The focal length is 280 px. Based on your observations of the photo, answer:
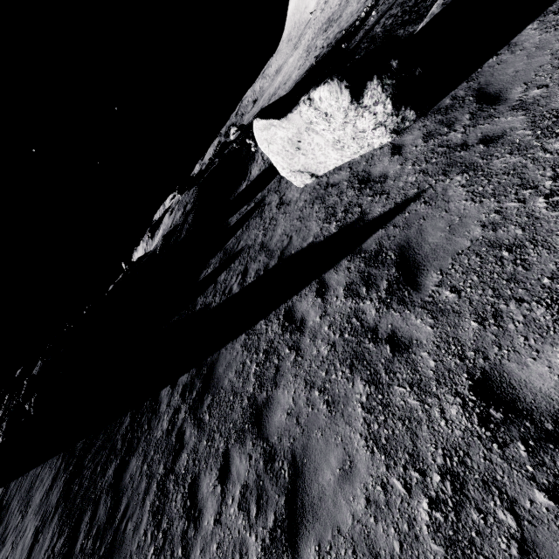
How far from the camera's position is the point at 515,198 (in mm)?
4094

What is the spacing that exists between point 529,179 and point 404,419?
389 cm

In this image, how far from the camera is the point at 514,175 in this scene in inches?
170

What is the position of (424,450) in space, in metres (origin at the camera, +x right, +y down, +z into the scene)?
(1.69, 2.00, 3.27)

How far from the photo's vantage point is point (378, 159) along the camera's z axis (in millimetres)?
7484

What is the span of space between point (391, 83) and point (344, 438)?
750cm

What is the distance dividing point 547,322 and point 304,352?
3.63 metres

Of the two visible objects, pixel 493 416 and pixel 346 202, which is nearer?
pixel 493 416

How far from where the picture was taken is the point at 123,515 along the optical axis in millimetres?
7027

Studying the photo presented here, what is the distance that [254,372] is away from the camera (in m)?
6.40

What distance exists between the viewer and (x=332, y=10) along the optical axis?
5322 centimetres

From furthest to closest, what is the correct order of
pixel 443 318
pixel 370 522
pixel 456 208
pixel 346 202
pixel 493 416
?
pixel 346 202 > pixel 456 208 > pixel 443 318 > pixel 370 522 > pixel 493 416

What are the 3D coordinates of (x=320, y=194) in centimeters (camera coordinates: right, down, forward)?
(132, -271, 889)

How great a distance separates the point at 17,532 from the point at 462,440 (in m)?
17.0

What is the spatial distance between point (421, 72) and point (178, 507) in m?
10.9

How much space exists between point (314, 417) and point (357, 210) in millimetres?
4777

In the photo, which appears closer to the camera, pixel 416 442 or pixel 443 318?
pixel 416 442

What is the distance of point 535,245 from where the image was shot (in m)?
3.56

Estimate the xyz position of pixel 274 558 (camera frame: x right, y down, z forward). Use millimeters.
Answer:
(-66, 3851, 3857)

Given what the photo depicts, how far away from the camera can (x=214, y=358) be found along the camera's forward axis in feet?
26.2

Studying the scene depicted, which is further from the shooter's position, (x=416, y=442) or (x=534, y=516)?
(x=416, y=442)

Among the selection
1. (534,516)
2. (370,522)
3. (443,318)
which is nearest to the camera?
(534,516)

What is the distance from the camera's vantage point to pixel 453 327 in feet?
12.3
